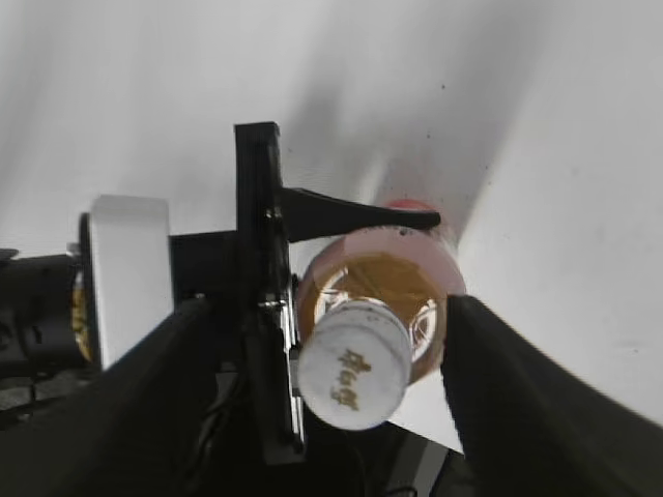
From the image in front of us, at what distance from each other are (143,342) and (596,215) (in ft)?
0.956

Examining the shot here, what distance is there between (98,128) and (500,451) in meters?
0.371

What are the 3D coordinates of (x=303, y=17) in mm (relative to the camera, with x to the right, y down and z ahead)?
(-20, -139, 333)

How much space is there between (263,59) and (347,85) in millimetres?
60

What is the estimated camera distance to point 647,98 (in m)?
0.295

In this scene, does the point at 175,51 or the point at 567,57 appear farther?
the point at 175,51

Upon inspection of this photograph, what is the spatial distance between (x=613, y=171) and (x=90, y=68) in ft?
1.178

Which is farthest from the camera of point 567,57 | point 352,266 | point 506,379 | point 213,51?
point 213,51

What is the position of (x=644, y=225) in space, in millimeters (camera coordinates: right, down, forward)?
(185, -3, 305)

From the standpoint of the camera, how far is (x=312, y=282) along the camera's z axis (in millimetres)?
168

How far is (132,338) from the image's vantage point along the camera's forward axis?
0.141m

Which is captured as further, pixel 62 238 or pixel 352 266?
pixel 62 238

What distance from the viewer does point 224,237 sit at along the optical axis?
205mm

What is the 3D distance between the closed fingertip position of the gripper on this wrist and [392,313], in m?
0.020

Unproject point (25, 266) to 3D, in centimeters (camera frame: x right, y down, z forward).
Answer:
(-13.0, 1.6, 21.7)

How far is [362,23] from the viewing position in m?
0.325

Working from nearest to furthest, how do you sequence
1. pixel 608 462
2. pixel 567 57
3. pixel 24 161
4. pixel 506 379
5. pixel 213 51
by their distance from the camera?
pixel 608 462 → pixel 506 379 → pixel 567 57 → pixel 213 51 → pixel 24 161

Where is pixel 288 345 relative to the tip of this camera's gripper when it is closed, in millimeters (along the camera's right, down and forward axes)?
(-19, 25, 102)

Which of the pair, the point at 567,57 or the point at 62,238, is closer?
the point at 567,57

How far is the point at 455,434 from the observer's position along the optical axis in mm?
354

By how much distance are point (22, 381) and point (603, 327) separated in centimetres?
31.8

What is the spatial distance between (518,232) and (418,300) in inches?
7.53

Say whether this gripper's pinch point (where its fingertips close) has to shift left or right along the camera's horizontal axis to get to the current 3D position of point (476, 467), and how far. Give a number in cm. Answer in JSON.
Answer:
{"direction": "right", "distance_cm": 2.9}

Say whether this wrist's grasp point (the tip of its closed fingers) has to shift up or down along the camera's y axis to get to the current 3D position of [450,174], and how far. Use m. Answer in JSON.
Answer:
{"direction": "up", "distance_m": 0.061}

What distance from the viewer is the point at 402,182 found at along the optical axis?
33.4 centimetres

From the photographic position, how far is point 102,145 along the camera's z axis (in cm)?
38.0

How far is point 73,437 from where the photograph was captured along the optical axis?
0.224 ft
